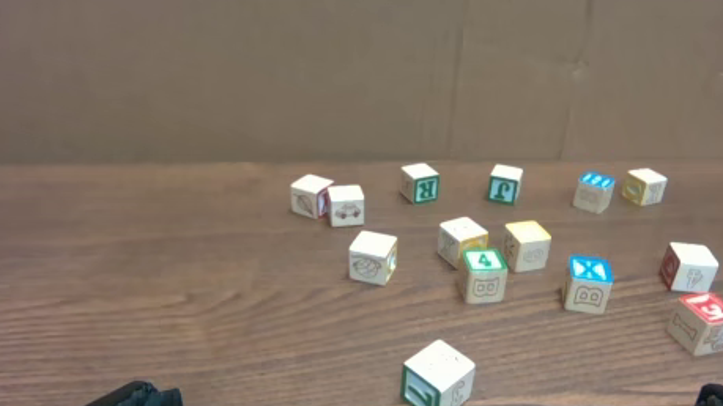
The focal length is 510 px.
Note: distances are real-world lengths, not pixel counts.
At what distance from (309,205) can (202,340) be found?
178mm

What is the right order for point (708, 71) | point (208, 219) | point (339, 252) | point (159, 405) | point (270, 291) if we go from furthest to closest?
1. point (708, 71)
2. point (208, 219)
3. point (339, 252)
4. point (270, 291)
5. point (159, 405)

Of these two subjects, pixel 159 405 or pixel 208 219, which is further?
pixel 208 219

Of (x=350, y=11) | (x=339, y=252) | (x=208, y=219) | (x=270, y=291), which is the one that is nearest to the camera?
(x=270, y=291)

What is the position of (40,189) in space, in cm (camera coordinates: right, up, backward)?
(-32.2, 1.2, -55.0)

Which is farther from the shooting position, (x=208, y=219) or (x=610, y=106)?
(x=610, y=106)

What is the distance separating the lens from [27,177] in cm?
57.7

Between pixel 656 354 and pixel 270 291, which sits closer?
pixel 656 354

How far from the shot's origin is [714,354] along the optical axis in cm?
32.7

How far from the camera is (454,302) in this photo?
382 mm

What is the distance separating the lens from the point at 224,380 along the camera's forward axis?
1.040ft

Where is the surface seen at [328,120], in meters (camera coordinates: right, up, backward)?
(-0.037, 0.096, -0.617)

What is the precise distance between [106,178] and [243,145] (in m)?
0.149

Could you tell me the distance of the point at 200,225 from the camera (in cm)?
48.5

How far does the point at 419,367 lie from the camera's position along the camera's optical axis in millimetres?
285

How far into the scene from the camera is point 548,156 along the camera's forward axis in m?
0.643

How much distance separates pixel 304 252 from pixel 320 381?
0.492 ft

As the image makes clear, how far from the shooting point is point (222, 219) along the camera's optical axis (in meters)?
0.498

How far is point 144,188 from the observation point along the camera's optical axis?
1.824 feet

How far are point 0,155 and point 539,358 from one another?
0.641 meters

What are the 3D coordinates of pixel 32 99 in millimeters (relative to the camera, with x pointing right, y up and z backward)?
(-362, 113, -609)

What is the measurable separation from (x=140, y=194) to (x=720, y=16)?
679mm

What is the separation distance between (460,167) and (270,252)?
0.893 ft
